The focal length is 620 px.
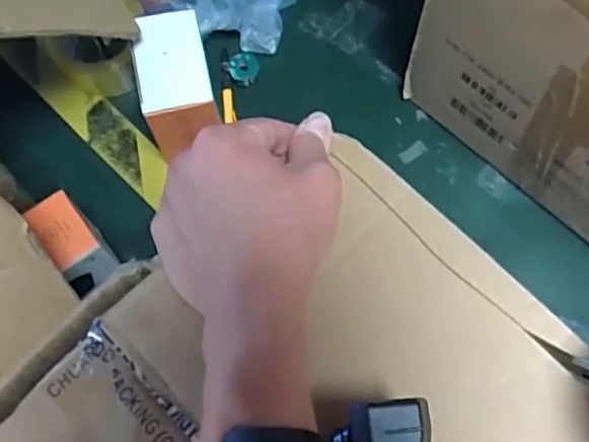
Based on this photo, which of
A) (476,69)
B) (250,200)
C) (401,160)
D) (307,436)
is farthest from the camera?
(401,160)

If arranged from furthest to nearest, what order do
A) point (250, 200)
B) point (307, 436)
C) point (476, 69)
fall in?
point (476, 69), point (250, 200), point (307, 436)

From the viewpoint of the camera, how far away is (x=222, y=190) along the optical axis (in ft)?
0.987

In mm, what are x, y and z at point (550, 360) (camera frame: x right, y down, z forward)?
(130, 71, 316)

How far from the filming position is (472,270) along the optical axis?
0.334 metres

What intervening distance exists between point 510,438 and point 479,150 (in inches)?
14.70

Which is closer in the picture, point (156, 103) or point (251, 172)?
point (251, 172)

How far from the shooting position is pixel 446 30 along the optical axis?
1.759 feet

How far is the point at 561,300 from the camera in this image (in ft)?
1.983

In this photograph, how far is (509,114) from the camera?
21.68 inches

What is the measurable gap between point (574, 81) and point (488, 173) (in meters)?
0.181

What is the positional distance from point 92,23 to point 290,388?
355mm

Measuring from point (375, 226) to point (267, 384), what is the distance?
12.1 cm

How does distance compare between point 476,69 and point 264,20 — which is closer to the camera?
point 476,69

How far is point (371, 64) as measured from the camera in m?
0.684

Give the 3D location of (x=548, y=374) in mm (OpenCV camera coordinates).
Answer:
(129, 78, 316)

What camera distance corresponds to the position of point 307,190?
0.303m

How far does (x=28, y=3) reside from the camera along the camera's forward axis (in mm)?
460

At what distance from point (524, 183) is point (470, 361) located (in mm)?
341

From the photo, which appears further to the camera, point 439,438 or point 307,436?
point 439,438

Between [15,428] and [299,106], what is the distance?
44.1cm

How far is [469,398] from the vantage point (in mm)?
320

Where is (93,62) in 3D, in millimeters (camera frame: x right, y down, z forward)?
(-201, -159, 626)
